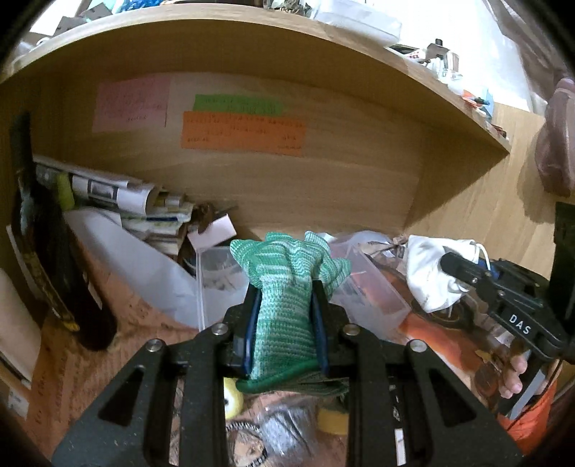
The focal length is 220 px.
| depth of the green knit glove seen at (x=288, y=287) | 92 mm |
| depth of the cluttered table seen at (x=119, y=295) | 196 mm |
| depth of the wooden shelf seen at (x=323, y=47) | 126 mm |
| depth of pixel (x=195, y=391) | 45 mm |
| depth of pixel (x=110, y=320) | 206 mm |
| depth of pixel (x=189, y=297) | 282 mm |
